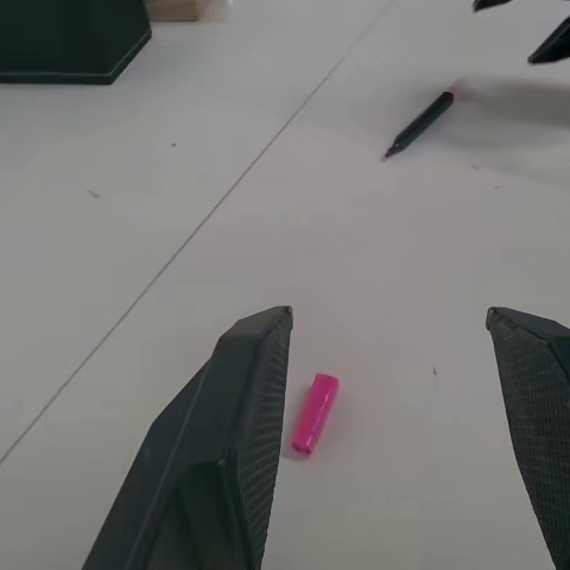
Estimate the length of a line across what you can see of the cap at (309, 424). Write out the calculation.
True size ≈ 3.4 cm
Opposite edges: (298, 452), (330, 375)
Size in the image = sqrt((330 - 298)^2 + (452 - 375)^2) = 83 px
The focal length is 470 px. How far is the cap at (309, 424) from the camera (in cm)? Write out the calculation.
Depth = focal length * true size / size in the image = 470 * 3.4 / 83 = 19.3 cm
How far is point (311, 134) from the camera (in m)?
0.345
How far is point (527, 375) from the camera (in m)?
0.082
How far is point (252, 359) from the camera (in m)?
0.073
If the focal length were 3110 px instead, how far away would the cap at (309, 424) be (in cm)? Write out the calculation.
Depth = focal length * true size / size in the image = 3110 * 3.4 / 83 = 127.4 cm
